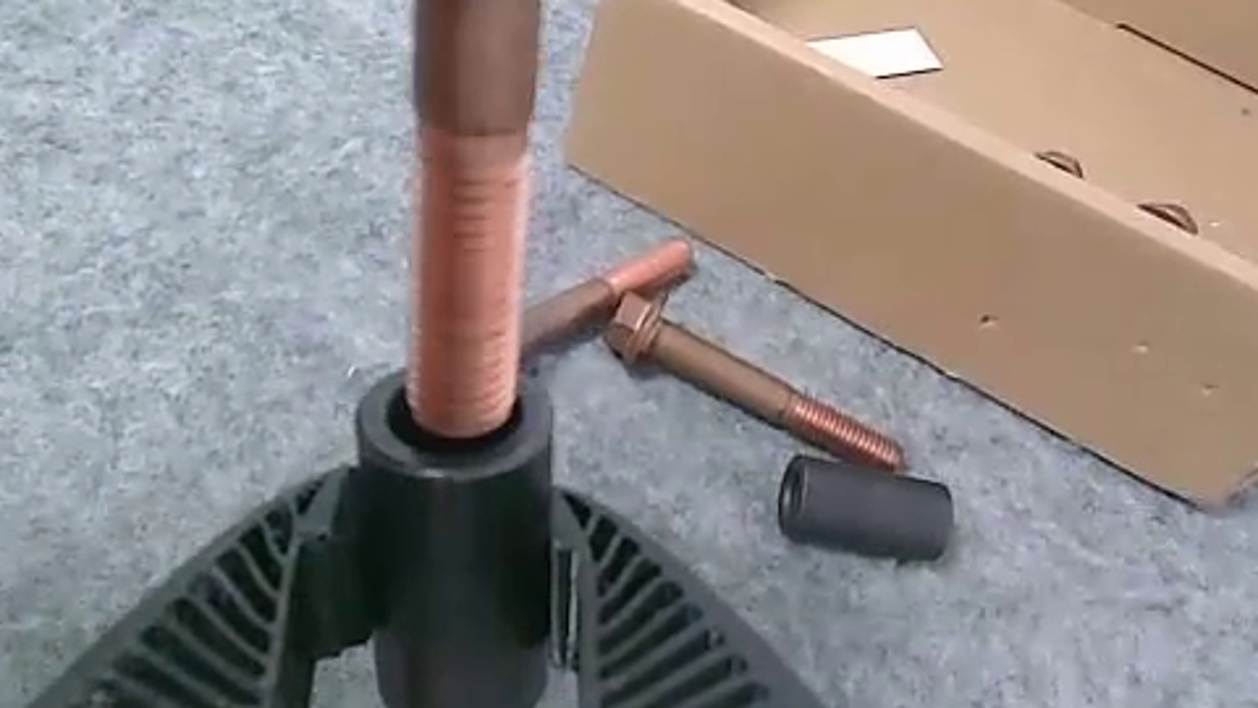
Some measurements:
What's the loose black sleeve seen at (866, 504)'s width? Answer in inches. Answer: Best guess: 0.8 inches.
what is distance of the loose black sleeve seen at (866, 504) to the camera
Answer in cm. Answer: Approximately 26.1 centimeters.
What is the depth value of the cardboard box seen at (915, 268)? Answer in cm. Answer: Close to 29.0 centimeters.
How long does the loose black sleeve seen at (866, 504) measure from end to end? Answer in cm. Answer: Estimated 3.8 centimeters.
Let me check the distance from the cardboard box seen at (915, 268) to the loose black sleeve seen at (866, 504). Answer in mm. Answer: It comes to 64 millimeters.
